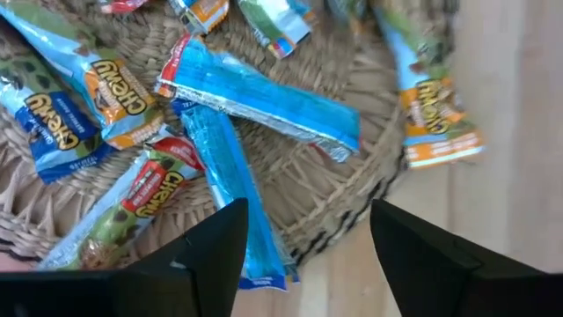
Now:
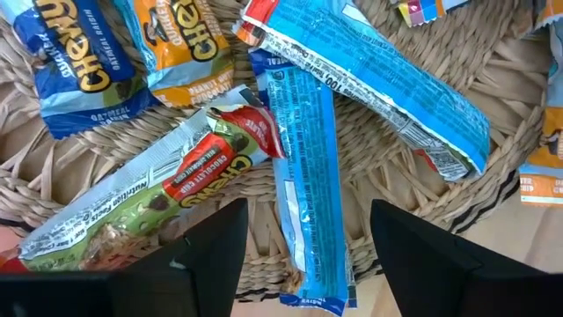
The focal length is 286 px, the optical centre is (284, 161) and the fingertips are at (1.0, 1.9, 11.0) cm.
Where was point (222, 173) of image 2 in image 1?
[160, 186]
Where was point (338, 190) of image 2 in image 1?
[252, 185]
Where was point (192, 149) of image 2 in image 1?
[138, 174]
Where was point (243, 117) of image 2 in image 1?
[167, 145]
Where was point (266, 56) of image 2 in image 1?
[181, 102]
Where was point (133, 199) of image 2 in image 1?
[104, 218]
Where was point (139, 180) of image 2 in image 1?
[108, 205]
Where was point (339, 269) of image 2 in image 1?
[269, 247]
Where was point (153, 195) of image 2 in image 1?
[115, 211]
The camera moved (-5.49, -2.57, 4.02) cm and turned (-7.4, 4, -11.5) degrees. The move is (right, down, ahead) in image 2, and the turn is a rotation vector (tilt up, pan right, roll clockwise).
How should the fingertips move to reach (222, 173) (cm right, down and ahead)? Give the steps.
Same point in image 1: (160, 186)
Lens distortion: small
With the camera's turn undone = (160, 186) rotated by (7.4, -4, 11.5) degrees = (136, 121)
Disparity in x = 136 - 222 = -86 px
Pixels from centre = 136 - 284 = -148 px
Depth = (focal length * move right - pixels from centre * move ahead) / disparity = (286 * (-5.49) - (-148) * 4.02) / (-86) = (-1570.14 - (-594.96)) / (-86) = -975.18 / (-86) = 11.3 cm
Right of the camera = (x - centre x) * depth / focal length = (222 - 284) * 11.3 / 286 = -2.4 cm
Down from the camera = (y - centre y) * depth / focal length = (173 - 161) * 11.3 / 286 = 0.5 cm
Offset = (right, down, depth) - fingertips = (-2.4, 0.5, 11.3) - (1.0, 1.9, 11.0) = (-3.4, -1.4, 0.3) cm
Is that point where the fingertips would close? maybe
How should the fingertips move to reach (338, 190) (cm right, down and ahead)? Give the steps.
Same point in image 1: (252, 185)
Lens distortion: small
With the camera's turn undone = (252, 185) rotated by (7.4, -4, 11.5) degrees = (231, 139)
Disparity in x = 231 - 338 = -107 px
Pixels from centre = 231 - 284 = -53 px
Depth = (focal length * move right - pixels from centre * move ahead) / disparity = (286 * (-5.49) - (-53) * 4.02) / (-107) = (-1570.14 - (-213.06)) / (-107) = -1357.08 / (-107) = 12.7 cm
Right of the camera = (x - centre x) * depth / focal length = (338 - 284) * 12.7 / 286 = 2.4 cm
Down from the camera = (y - centre y) * depth / focal length = (190 - 161) * 12.7 / 286 = 1.3 cm
Offset = (right, down, depth) - fingertips = (2.4, 1.3, 12.7) - (1.0, 1.9, 11.0) = (1.4, -0.6, 1.7) cm
Is that point where the fingertips would close? no
